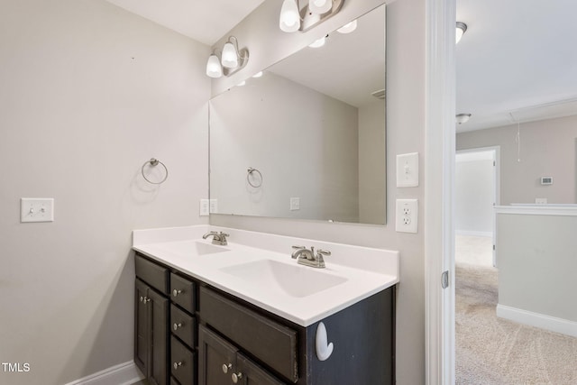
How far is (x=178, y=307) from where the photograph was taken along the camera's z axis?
1266 mm

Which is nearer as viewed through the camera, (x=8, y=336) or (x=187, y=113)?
(x=8, y=336)

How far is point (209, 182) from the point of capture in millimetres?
2113

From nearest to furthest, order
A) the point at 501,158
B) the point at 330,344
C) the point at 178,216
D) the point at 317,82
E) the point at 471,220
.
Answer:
the point at 330,344
the point at 317,82
the point at 178,216
the point at 501,158
the point at 471,220

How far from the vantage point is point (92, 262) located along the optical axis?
5.26ft

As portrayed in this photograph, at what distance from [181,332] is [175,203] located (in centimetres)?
95

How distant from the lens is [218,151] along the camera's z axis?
2.04m

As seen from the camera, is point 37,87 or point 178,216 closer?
point 37,87

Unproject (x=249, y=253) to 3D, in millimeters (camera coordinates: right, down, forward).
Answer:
(-219, 343, 1523)

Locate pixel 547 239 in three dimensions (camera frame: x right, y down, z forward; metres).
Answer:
(2.24, 0.41, 2.36)

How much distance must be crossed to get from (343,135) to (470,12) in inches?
60.4

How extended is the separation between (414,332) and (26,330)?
187 cm

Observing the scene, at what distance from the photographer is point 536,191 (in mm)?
4566

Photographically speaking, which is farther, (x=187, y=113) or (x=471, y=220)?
(x=471, y=220)

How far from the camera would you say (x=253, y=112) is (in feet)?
6.01

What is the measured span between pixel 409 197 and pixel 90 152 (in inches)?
68.1

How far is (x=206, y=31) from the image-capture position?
1927 mm

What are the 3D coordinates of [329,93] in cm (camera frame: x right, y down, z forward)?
(22, -52, 144)

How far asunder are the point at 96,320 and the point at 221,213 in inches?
38.2

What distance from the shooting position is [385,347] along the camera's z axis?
3.33 ft

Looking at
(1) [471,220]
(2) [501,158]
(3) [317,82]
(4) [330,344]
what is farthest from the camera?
(1) [471,220]

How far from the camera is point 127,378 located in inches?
66.8

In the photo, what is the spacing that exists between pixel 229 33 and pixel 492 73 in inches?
110
